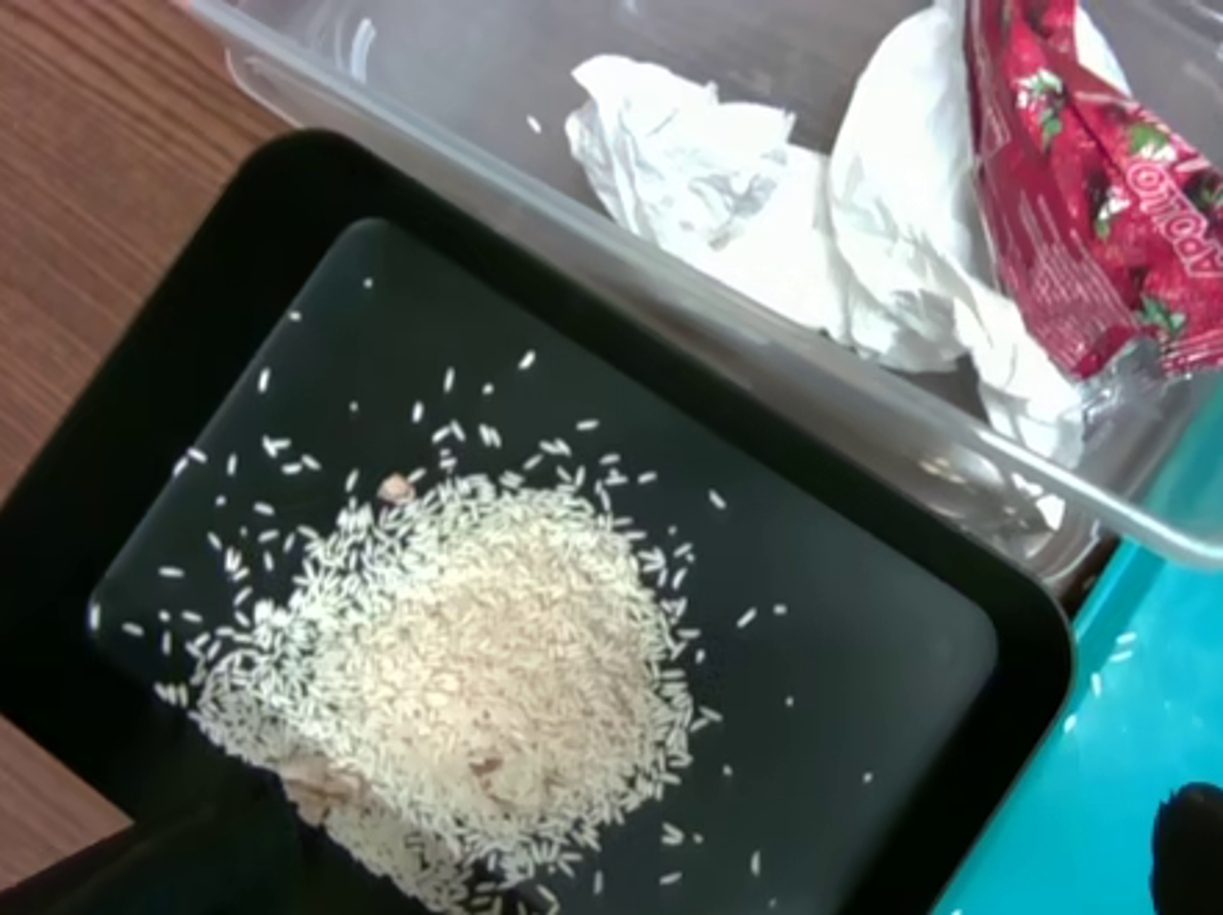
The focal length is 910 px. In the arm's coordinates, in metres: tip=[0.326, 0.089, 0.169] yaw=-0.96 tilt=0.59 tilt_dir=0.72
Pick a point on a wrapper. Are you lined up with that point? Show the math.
Wrapper: at (1099, 206)
Where the gripper would land: (768, 687)
Offset right in the image ≈ 0.080 m
Offset up in the image ≈ 0.117 m
Image right, in the arm's axes = (cos(yaw), sin(yaw)) = (cos(-0.96), sin(-0.96)) = (0.574, -0.819)
Image up, in the arm's axes = (-sin(yaw), cos(yaw)) = (0.819, 0.574)
Move = offset right * image right + offset up * image up = 0.080 * (0.574, -0.819) + 0.117 * (0.819, 0.574) = (0.142, 0.002) m
Goal = tip + move = (0.326, 0.089) + (0.142, 0.002) = (0.468, 0.091) m
Distance to move = sqrt(0.142^2 + 0.002^2) = 0.142 m
Lined up (within 0.02 m)? 0.142 >= 0.02, so no
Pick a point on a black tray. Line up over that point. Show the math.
Black tray: at (883, 666)
Where the gripper would land: (768, 687)
Offset right in the image ≈ 0.034 m
Offset up in the image ≈ 0.007 m
Image right, in the arm's axes = (cos(yaw), sin(yaw)) = (cos(-0.96), sin(-0.96)) = (0.574, -0.819)
Image up, in the arm's axes = (-sin(yaw), cos(yaw)) = (0.819, 0.574)
Move = offset right * image right + offset up * image up = 0.034 * (0.574, -0.819) + 0.007 * (0.819, 0.574) = (0.025, -0.024) m
Goal = tip + move = (0.326, 0.089) + (0.025, -0.024) = (0.351, 0.065) m
Distance to move = sqrt(0.025^2 + (-0.024)^2) = 0.035 m
Lined up before the move (within 0.02 m)? 0.035 >= 0.02, so no
